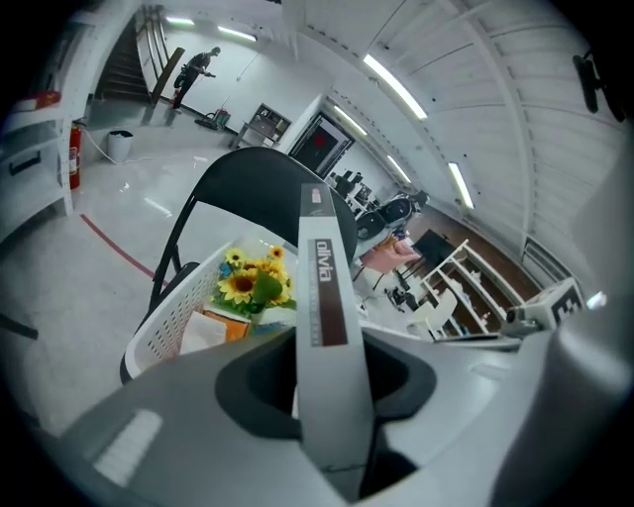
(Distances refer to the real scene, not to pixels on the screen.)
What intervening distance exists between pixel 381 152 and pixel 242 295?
5771 mm

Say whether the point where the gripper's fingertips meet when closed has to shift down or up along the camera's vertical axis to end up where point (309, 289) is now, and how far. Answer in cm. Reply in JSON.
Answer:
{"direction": "up", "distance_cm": 3.1}

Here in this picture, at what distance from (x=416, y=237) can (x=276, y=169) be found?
534.9 cm

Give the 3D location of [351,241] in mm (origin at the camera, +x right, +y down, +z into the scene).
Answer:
(84, -32, 417)

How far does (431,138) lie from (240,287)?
3.944 metres

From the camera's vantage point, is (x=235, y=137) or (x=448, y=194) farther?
(x=448, y=194)

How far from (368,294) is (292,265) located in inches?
72.24

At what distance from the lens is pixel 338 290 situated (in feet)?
0.282

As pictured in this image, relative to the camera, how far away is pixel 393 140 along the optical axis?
3.523 m

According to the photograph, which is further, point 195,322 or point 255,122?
point 255,122

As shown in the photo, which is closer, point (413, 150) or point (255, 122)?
point (255, 122)

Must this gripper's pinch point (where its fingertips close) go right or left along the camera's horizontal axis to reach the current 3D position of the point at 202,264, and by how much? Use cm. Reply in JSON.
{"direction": "left", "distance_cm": 17.7}

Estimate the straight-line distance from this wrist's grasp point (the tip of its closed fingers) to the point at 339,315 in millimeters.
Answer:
39

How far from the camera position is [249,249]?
343mm

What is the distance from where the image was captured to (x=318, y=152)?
5.856m

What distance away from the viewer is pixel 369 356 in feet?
0.223

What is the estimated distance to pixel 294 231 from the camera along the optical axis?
0.369m

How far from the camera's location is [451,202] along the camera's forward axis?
3700 millimetres

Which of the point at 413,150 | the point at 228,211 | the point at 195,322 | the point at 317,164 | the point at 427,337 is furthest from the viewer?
the point at 317,164

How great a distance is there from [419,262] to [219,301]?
468.7cm

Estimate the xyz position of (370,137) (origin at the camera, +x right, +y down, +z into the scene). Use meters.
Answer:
(1.612, -3.763, 4.017)

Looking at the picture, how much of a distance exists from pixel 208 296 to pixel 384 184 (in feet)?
21.766

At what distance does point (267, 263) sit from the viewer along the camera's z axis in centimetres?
34.8

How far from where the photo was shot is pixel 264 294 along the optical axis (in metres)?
0.266

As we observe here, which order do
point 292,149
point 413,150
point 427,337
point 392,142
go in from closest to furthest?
point 427,337
point 413,150
point 392,142
point 292,149

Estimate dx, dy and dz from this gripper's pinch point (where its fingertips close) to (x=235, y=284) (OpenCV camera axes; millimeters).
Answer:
(-186, 13, 170)

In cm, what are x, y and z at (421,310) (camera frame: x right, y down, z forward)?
(204.2, 118.8, 260.4)
